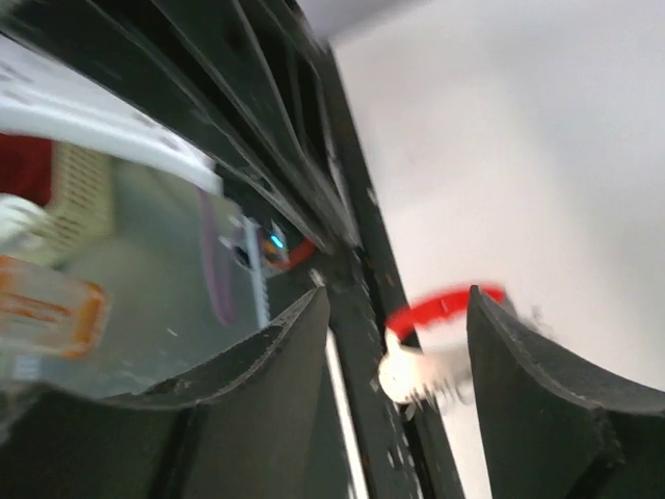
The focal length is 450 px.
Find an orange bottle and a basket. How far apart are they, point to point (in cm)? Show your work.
Orange bottle: at (34, 311), depth ≈ 48.3 cm
Basket: at (77, 224), depth ≈ 58.5 cm
Difference across the image ≈ 10.5 cm
Depth difference = 58.5 - 48.3 = 10.2 cm
Total distance = √(difference across the image² + depth difference²) = √(10.5² + 10.2²) = 14.6 cm
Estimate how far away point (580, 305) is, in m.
0.40
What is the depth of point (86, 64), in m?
0.12
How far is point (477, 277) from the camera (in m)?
0.44
